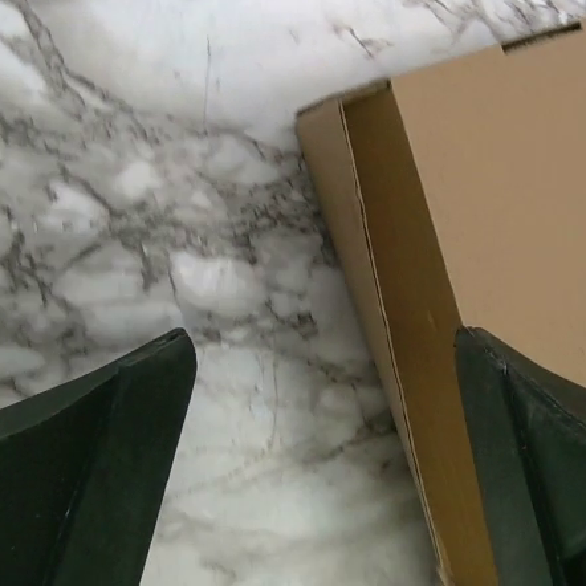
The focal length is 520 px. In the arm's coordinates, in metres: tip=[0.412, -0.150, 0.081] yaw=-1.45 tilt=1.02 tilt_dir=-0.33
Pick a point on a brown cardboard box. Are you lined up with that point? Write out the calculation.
Brown cardboard box: at (491, 182)
Going straight down, the gripper lands at: (230, 322)
Error right in the picture ≈ 0.077 m
Error up in the picture ≈ 0.054 m
Picture right, in the arm's axes = (cos(yaw), sin(yaw)) = (cos(-1.45), sin(-1.45)) = (0.121, -0.993)
Picture up, in the arm's axes = (-sin(yaw), cos(yaw)) = (0.993, 0.121)
Move = error right × picture right + error up × picture up = 0.077 × (0.121, -0.993) + 0.054 × (0.993, 0.121) = (0.063, -0.070) m
New position = tip + move = (0.412, -0.150) + (0.063, -0.070) = (0.475, -0.220) m
Length of the move = √(0.063² + (-0.070)²) = 0.094 m
Lined up (within 0.02 m)? 0.094 ≥ 0.02, so no
